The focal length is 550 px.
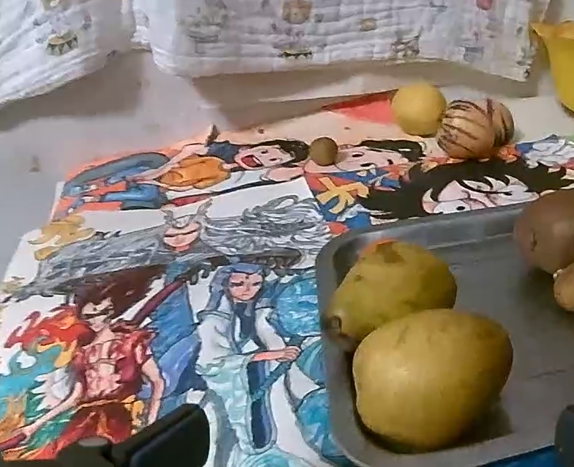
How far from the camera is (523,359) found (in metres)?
0.241

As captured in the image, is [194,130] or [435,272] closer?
[435,272]

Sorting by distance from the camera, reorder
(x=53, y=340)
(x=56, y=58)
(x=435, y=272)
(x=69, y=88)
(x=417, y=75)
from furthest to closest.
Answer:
(x=417, y=75) → (x=69, y=88) → (x=56, y=58) → (x=53, y=340) → (x=435, y=272)

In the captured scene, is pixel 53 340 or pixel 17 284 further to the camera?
pixel 17 284

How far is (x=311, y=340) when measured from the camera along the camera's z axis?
0.936ft

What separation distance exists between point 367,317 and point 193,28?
0.360m

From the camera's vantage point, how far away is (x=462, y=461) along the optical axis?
0.181 metres

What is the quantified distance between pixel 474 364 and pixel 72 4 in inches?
19.40

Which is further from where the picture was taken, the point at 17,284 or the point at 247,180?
the point at 247,180

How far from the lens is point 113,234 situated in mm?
421

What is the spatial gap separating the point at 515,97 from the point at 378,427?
1.818ft

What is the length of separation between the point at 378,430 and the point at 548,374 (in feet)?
0.310

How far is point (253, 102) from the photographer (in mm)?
574

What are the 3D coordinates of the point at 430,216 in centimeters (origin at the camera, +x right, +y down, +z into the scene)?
(9.6, -1.2, 35.8)

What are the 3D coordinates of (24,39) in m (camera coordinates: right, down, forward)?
(-0.278, -0.201, 0.492)

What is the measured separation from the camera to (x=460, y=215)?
1.159 feet

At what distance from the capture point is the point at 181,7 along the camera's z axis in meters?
0.468

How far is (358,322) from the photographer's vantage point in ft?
0.767

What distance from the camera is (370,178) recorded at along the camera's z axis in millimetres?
463

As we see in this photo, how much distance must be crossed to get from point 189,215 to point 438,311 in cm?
28.5

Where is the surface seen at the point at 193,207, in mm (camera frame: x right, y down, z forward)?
(-81, -23, 463)

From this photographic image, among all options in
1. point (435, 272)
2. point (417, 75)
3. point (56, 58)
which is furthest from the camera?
point (417, 75)

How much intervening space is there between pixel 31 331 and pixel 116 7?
1.154ft
